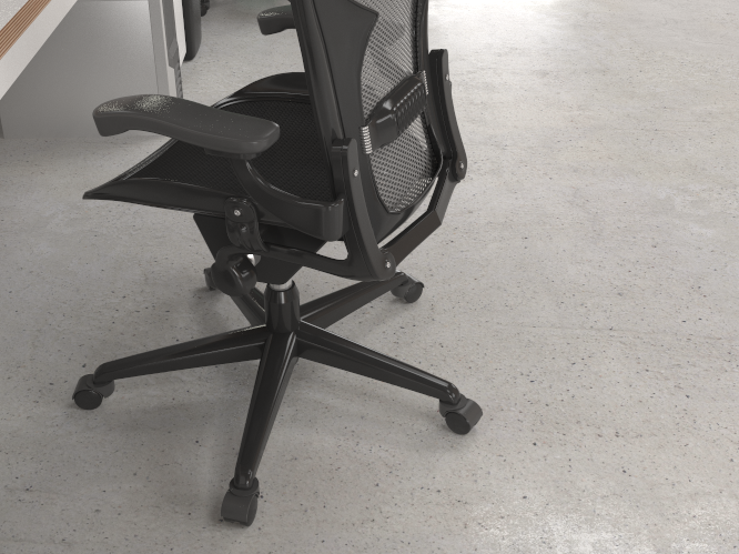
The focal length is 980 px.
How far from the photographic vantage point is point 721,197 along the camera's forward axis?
269 cm

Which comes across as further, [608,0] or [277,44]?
[608,0]

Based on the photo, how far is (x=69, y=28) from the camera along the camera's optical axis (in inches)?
113

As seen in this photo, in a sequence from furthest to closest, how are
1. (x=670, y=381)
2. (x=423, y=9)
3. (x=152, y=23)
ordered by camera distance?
(x=152, y=23) > (x=670, y=381) > (x=423, y=9)

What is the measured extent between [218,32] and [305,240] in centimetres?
250

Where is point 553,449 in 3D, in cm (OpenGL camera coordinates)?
(34, -31, -184)

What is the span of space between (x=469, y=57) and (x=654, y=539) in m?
2.38

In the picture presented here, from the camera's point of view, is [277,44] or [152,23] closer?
[152,23]

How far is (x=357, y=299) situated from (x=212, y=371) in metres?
0.33

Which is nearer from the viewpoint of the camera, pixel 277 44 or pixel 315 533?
pixel 315 533

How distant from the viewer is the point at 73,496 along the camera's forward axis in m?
1.74

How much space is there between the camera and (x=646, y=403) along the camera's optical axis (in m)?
1.95

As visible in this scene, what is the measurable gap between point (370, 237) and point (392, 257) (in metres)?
0.07

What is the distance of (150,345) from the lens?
83.3 inches

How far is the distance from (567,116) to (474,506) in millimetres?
1788

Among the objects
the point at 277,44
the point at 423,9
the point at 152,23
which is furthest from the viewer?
the point at 277,44

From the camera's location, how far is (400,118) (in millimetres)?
1562

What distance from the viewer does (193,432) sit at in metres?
1.88

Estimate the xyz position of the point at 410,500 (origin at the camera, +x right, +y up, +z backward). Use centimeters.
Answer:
(7, -38, -173)

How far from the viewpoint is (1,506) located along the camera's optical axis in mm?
1725

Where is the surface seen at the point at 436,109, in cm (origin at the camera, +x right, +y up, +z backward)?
(13, 31, -181)

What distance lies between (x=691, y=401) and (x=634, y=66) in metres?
1.96

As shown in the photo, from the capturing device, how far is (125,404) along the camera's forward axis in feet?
6.41
